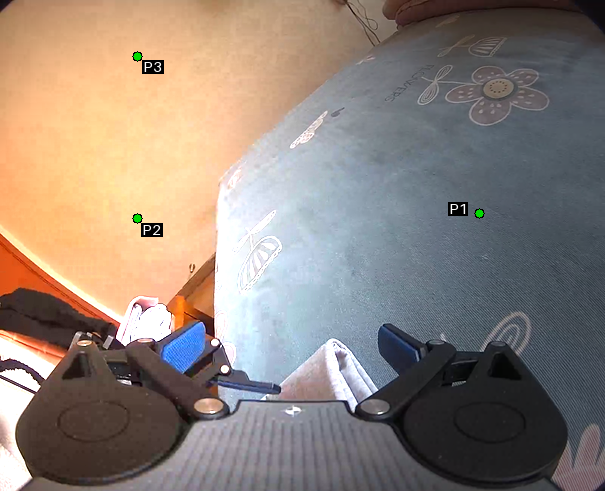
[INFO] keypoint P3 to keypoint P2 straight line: 983 mm
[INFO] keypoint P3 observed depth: 1018 mm
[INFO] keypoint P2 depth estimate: 1553 mm
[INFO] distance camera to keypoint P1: 216 mm
